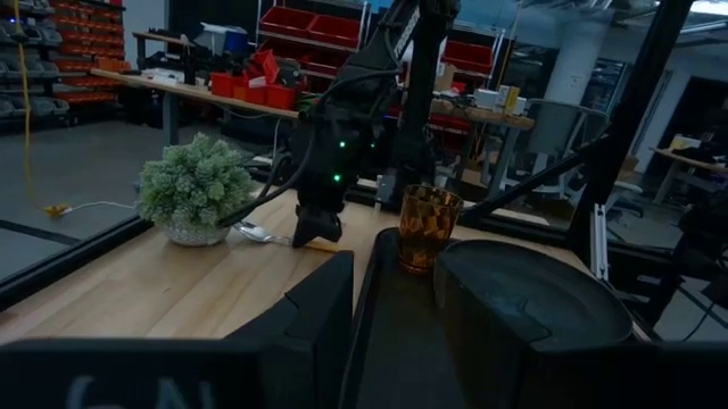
How much distance separates the camera from the point at (22,280)? [cm]
Answer: 36.1 centimeters
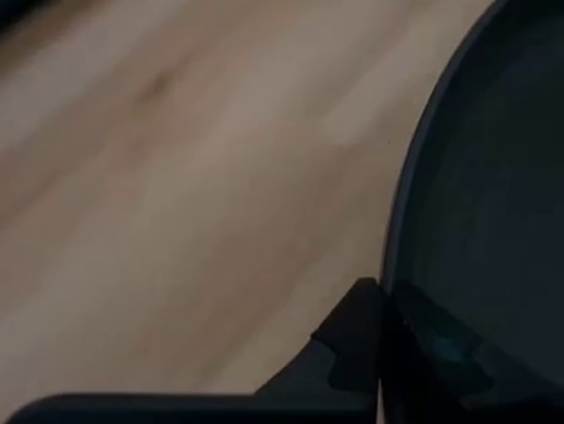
How much distance separates the camera from the point at (37,25)? [cm]
Answer: 23.8 centimeters
